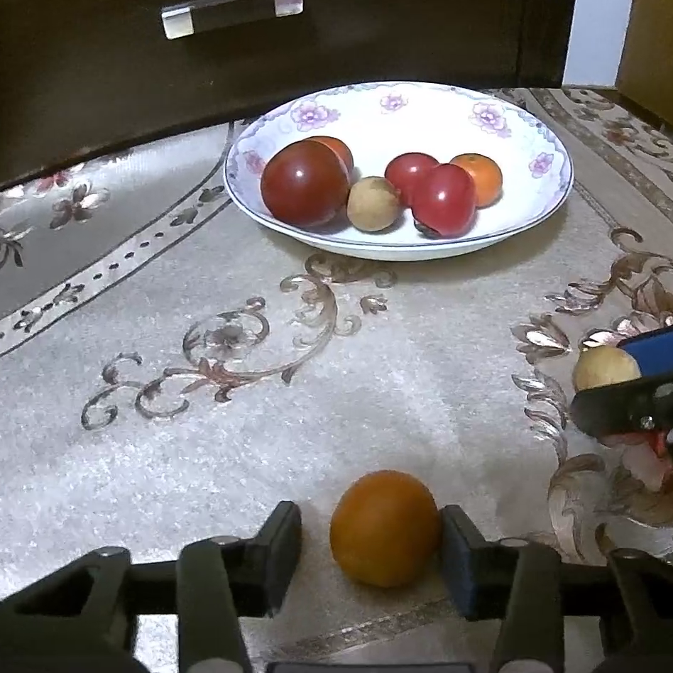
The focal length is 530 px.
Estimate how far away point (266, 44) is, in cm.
29.7
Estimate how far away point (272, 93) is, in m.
0.33
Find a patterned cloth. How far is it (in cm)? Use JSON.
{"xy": [195, 441], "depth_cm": 18.7}
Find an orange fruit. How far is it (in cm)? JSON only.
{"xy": [385, 527], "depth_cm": 13.5}
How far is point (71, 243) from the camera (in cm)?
26.5
